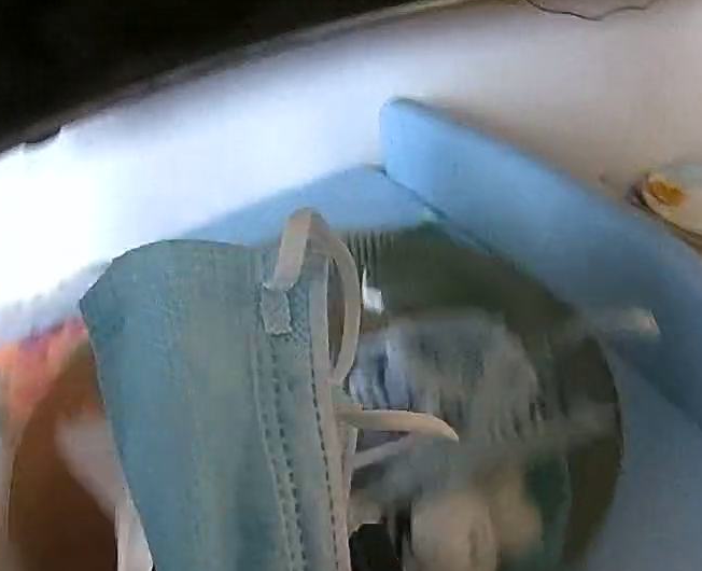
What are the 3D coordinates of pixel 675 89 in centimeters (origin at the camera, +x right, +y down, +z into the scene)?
(41.9, -26.0, 76.1)

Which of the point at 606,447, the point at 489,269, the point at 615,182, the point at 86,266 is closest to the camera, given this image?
the point at 606,447

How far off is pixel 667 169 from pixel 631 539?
2.237 ft

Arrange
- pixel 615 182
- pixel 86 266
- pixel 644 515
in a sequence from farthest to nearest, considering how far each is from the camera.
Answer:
1. pixel 615 182
2. pixel 86 266
3. pixel 644 515

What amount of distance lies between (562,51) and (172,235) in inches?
17.49

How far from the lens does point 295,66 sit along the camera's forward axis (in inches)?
21.61

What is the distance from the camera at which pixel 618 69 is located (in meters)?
0.705

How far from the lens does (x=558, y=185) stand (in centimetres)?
38.7

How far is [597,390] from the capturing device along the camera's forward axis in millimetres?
265

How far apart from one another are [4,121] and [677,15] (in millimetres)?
736

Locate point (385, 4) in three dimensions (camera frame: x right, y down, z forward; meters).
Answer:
(0.029, -0.202, 0.450)

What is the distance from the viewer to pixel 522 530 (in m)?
0.222

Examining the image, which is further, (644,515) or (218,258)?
(644,515)

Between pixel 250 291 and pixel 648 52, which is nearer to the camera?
pixel 250 291

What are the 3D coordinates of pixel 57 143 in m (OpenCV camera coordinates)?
(-0.230, -0.119, 0.489)

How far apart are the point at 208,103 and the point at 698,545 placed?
0.471 meters

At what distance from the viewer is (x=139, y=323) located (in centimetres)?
9.1

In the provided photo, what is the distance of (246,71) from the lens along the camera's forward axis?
1.745ft

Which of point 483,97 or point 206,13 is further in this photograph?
point 483,97

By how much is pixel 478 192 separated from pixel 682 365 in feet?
0.652

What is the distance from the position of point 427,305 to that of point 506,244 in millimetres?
159

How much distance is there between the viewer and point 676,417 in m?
0.334

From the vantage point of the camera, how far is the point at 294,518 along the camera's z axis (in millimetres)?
87
